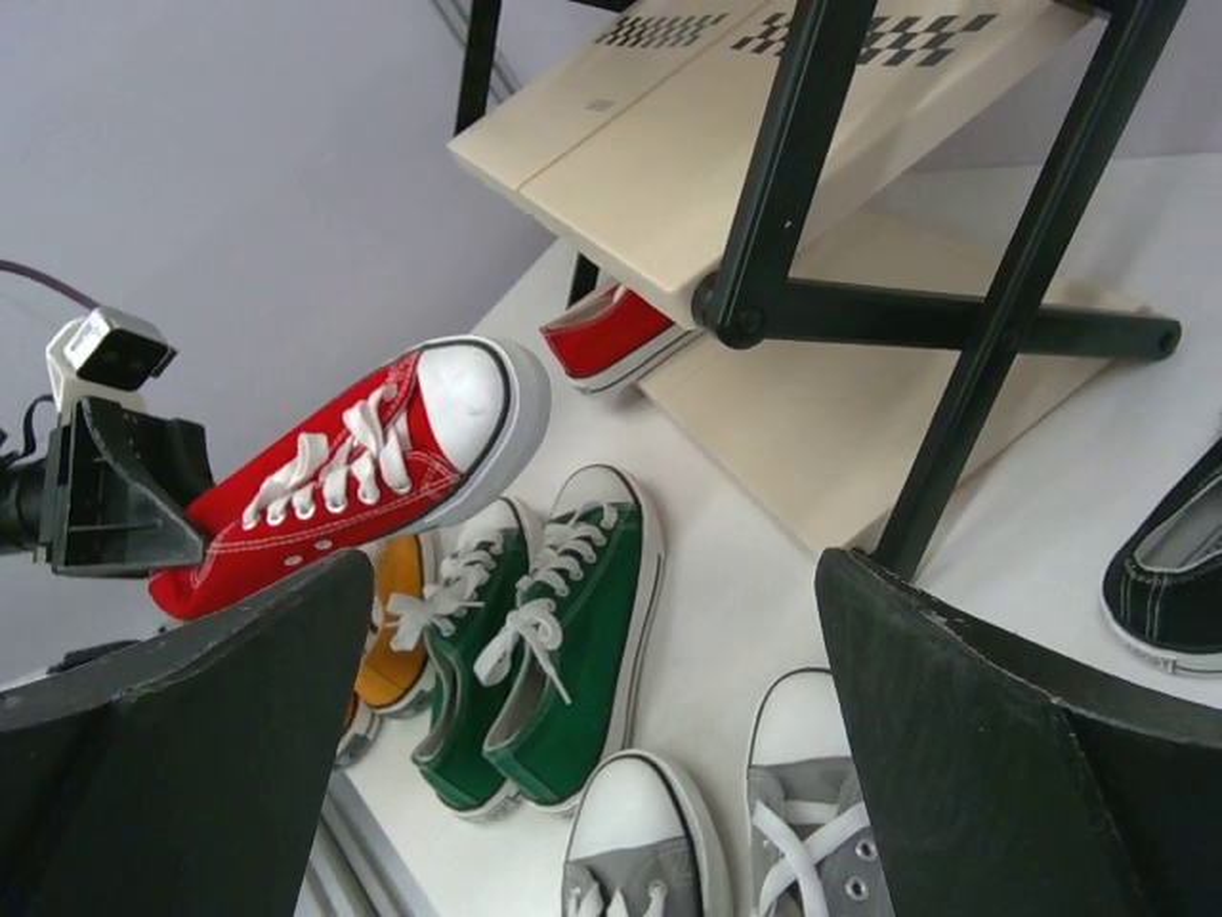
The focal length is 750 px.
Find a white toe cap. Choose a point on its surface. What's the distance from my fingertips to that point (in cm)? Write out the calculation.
Where the fingertips would meet: pixel (591, 566), depth ≈ 14.9 cm
White toe cap: pixel (631, 810), depth ≈ 37.4 cm
Ahead = object depth - fingertip depth = 37.4 - 14.9 = 22.5 cm
Right of the fingertips ≈ 1.4 cm
Down from the fingertips ≈ 15.4 cm
Distance = sqrt(ahead^2 + right^2 + down^2) = sqrt(22.5^2 + 1.4^2 + 15.4^2) = 27.3 cm
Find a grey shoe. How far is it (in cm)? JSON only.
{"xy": [642, 858], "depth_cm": 35.3}
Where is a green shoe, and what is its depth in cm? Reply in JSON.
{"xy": [587, 600], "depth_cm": 47.6}
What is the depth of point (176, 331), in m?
0.805
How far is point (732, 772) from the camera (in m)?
0.407
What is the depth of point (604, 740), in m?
0.428
